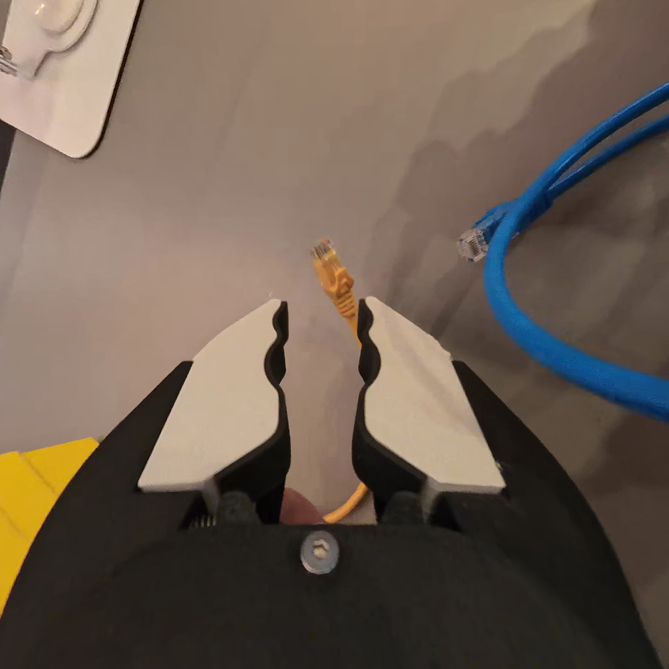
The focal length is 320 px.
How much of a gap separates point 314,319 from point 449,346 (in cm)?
7.7

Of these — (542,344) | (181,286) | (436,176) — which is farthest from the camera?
(181,286)

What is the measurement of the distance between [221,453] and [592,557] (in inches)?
2.64

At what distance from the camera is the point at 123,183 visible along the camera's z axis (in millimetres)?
243

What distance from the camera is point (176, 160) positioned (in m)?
0.224

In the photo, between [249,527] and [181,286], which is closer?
[249,527]

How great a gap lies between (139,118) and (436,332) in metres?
0.267

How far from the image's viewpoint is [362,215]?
0.180 m

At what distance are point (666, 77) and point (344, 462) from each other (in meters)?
0.228

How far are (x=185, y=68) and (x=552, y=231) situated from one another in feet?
0.843

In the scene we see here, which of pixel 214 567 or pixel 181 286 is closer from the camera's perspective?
pixel 214 567

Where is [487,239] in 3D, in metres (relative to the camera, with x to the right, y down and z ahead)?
(0.063, -0.039, 0.135)

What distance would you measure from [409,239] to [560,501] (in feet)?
0.450

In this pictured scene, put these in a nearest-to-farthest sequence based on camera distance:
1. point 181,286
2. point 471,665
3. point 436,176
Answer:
point 471,665 < point 436,176 < point 181,286

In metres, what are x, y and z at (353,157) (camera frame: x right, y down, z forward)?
(0.010, -0.101, 0.180)

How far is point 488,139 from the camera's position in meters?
0.157

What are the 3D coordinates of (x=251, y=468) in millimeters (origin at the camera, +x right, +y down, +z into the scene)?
(-17, 28, 66)

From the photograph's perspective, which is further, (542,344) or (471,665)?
(542,344)

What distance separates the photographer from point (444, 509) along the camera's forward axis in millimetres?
62

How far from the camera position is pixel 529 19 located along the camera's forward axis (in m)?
0.149

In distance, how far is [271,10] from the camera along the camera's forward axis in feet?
0.635

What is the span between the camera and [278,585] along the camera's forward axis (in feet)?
0.150

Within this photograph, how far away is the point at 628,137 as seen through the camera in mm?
137
